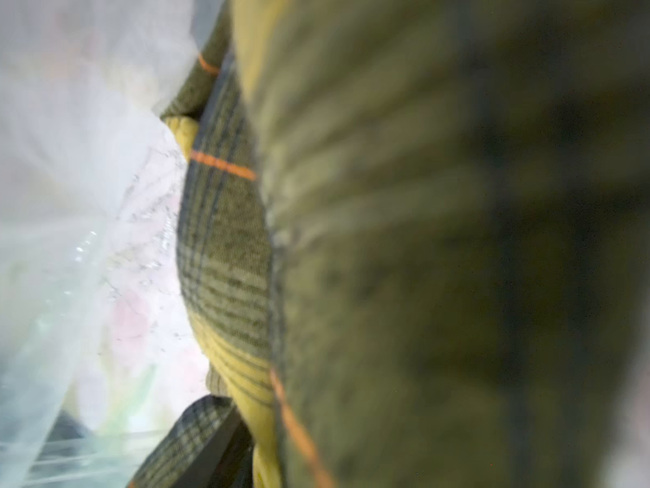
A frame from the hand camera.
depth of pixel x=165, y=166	25 cm
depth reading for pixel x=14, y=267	37 cm
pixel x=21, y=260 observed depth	36 cm
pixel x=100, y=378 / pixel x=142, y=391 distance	7 cm
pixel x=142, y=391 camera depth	27 cm
